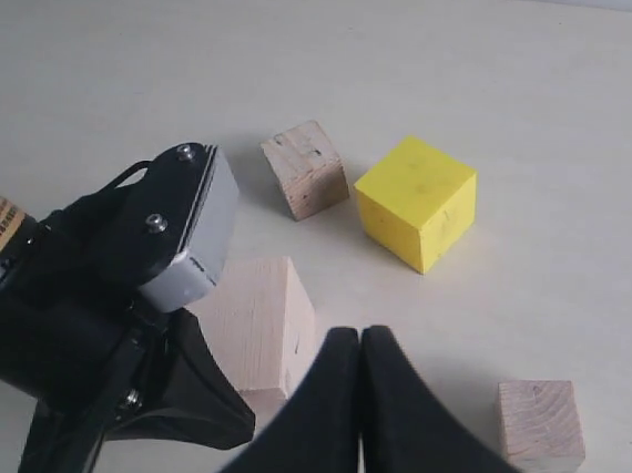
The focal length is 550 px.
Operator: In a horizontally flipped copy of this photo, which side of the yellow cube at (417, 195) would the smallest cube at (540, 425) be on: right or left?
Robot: Left
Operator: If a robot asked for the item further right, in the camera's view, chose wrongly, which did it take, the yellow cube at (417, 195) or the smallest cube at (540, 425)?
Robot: The yellow cube
